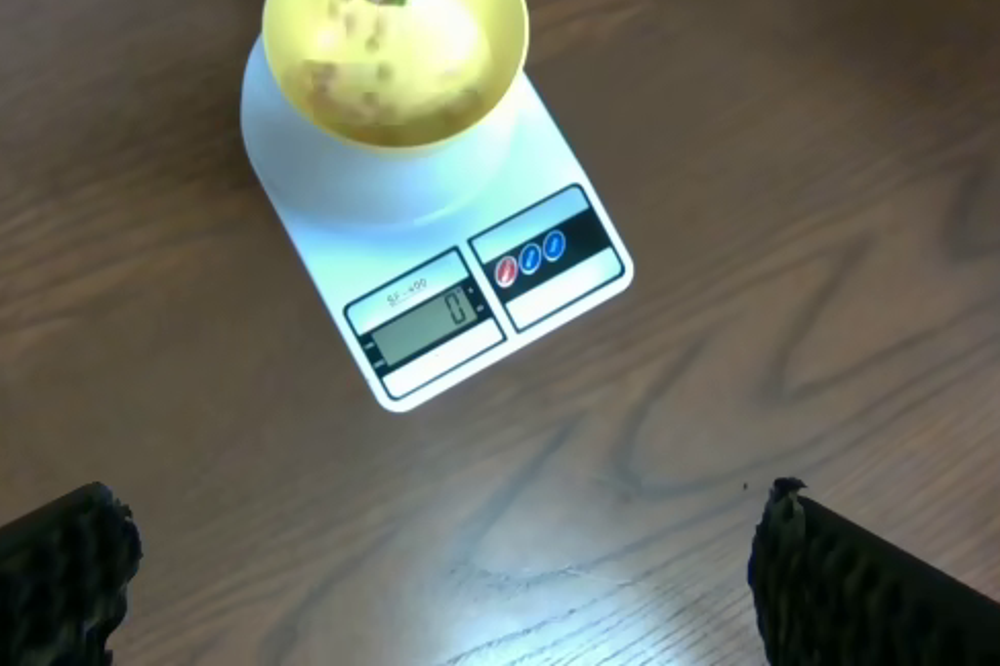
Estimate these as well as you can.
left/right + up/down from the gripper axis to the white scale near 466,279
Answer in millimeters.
Right: 8 millimeters, down: 71 millimeters.

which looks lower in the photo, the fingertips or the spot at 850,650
The spot at 850,650.

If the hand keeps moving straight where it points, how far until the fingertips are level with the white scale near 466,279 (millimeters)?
242 millimeters.

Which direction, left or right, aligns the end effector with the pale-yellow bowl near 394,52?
Left.

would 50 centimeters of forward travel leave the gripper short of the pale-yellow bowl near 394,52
No.

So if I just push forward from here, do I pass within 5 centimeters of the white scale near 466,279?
No.

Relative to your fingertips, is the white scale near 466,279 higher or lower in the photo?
Higher.

